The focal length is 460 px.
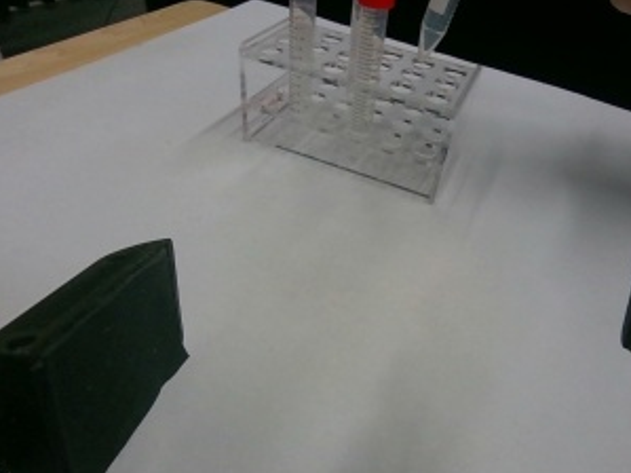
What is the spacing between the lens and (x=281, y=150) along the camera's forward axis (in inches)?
14.04

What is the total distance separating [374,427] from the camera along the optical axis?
200mm

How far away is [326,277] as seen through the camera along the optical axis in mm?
265

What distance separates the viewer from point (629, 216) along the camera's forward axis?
32.0 cm

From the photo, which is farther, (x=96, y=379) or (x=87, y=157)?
(x=87, y=157)

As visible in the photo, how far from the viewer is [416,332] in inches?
9.41

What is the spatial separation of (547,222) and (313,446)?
0.225 meters

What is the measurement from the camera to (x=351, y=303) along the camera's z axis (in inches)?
9.91

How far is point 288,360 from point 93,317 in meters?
0.165

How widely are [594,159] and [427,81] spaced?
185mm

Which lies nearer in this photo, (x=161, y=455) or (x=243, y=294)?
(x=161, y=455)

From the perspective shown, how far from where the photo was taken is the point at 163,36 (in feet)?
1.632

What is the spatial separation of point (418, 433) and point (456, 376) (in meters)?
0.037

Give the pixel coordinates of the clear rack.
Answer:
(359, 104)

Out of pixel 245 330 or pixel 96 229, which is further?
pixel 96 229

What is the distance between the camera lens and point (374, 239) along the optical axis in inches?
11.43

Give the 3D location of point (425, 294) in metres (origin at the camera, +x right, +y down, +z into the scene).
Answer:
(0.063, 0.033, 0.258)

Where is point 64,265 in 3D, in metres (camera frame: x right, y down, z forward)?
(-0.136, 0.016, 0.262)
